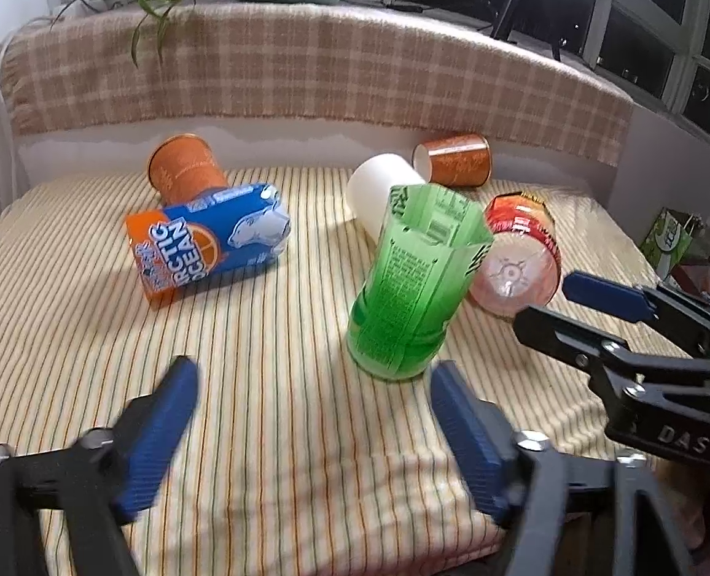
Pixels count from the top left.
1. For the log: distance between the spot at (425, 125) and the spot at (210, 495)?
(A) 31 centimeters (B) 44 centimeters
B
2. How far is the spot at (357, 291) located from the spot at (405, 353)?
(A) 5 centimeters (B) 9 centimeters
B
3. Compute the depth of the spot at (210, 495) in camera coordinates.
(A) 17 centimeters (B) 38 centimeters
A
4. From this vantage point, how far off is the spot at (425, 125)?
(A) 43 centimeters (B) 24 centimeters
A
5. Depth of the spot at (189, 316) from the viewer?
(A) 13 centimeters (B) 26 centimeters (C) 52 centimeters
B
